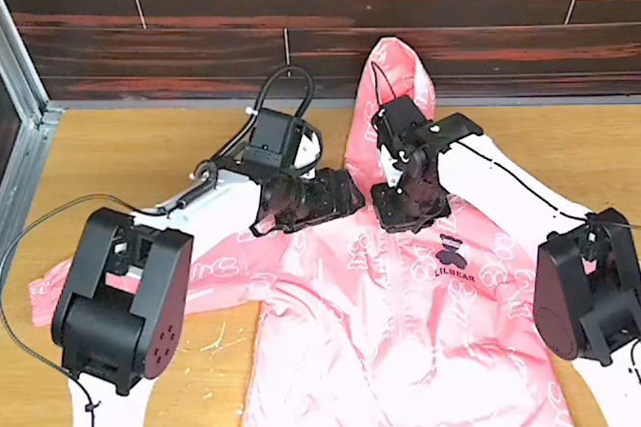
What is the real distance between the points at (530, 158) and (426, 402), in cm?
46.4
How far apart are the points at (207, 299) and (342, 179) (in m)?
0.251
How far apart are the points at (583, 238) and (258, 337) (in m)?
0.459
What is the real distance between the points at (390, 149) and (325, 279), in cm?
22.5
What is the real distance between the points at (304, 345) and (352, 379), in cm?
7.8
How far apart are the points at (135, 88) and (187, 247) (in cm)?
73.4
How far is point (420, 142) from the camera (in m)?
0.794
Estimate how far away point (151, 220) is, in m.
0.611
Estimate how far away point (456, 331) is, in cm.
92.6
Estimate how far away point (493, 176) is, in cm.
72.7
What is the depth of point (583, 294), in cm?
63.7
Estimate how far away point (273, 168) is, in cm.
83.7
